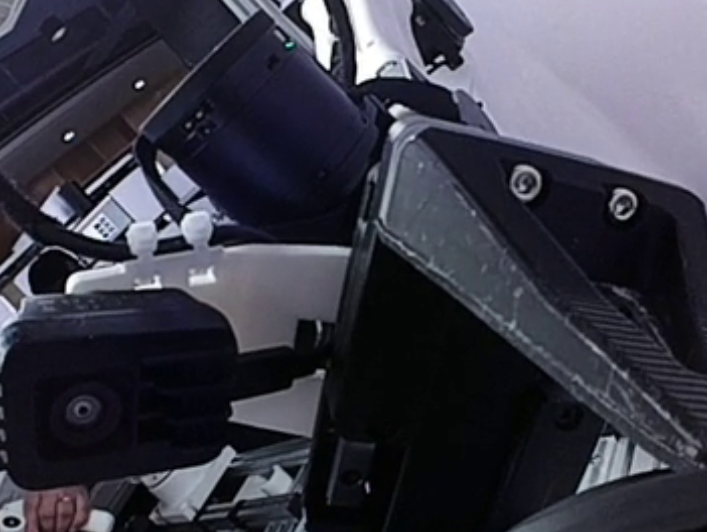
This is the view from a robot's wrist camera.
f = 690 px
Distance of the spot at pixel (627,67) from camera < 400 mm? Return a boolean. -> false
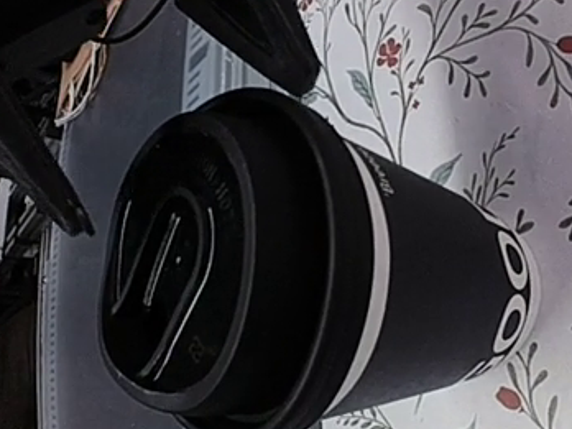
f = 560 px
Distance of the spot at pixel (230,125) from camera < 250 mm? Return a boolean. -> true
